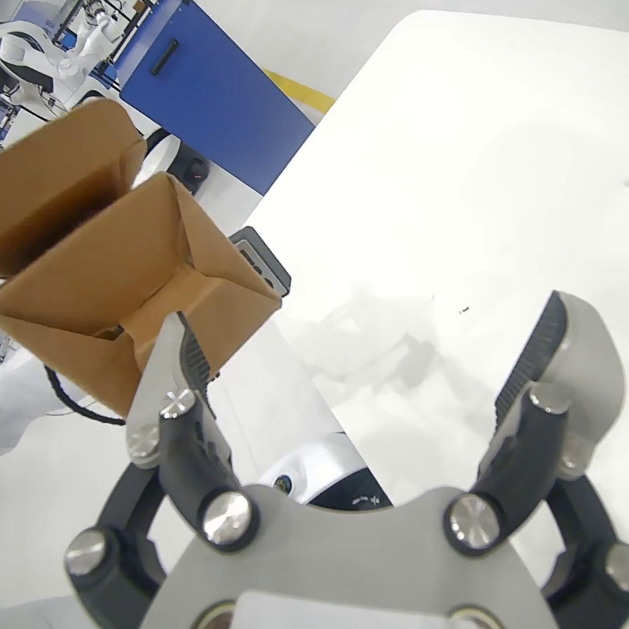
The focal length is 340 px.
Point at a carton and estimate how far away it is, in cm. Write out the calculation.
Pixel: (99, 261)
Endpoints: (11, 336), (186, 190)
Size in the image = √((186 − 11)² + (336 − 190)²) = 228 px
Physical size ≈ 8.4 cm
Depth = focal length × physical size / size in the image = 340 × 8.4 / 228 = 12.5 cm
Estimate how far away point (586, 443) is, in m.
0.08
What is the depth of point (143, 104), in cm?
115.1
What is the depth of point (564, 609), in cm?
5.7
